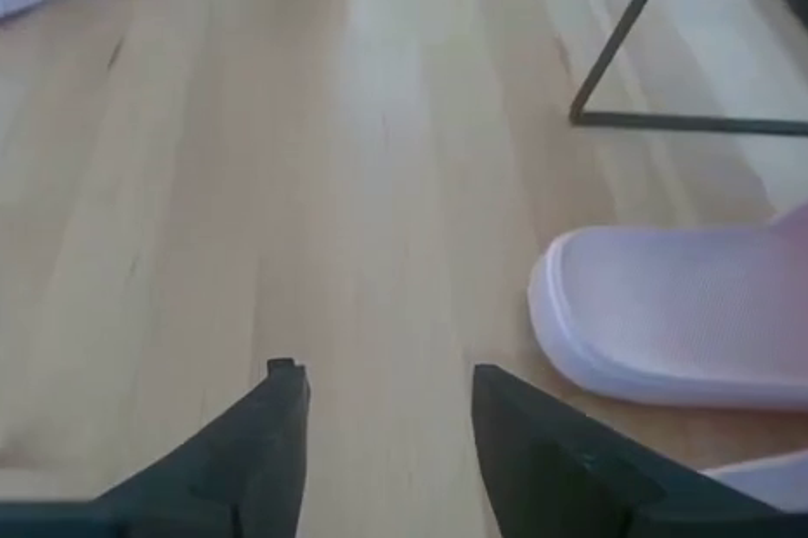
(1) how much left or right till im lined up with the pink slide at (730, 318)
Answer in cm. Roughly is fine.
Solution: 17 right
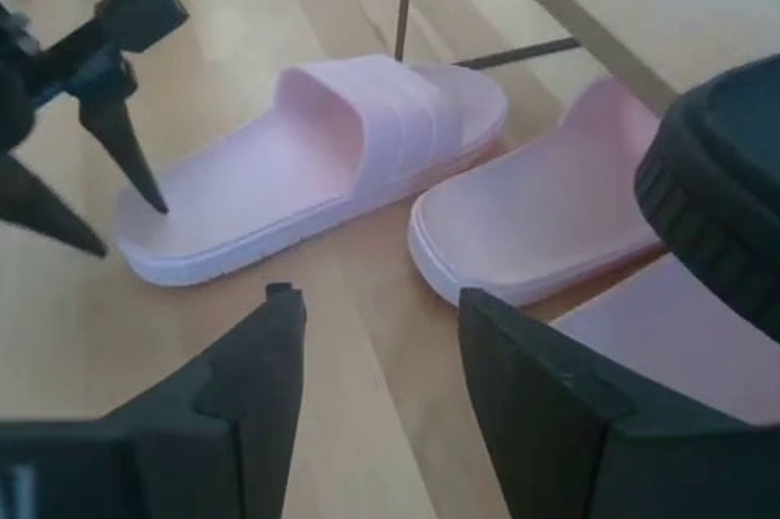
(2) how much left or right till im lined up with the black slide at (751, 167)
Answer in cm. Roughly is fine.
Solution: 6 right
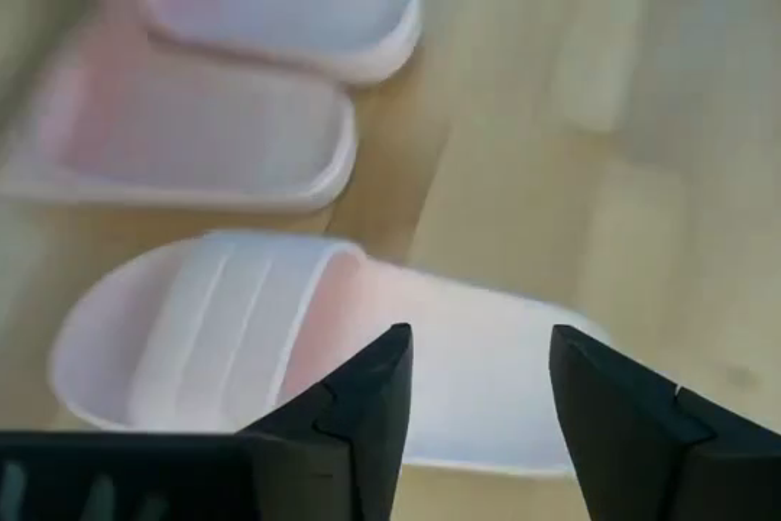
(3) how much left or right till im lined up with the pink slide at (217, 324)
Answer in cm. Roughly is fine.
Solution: 11 left
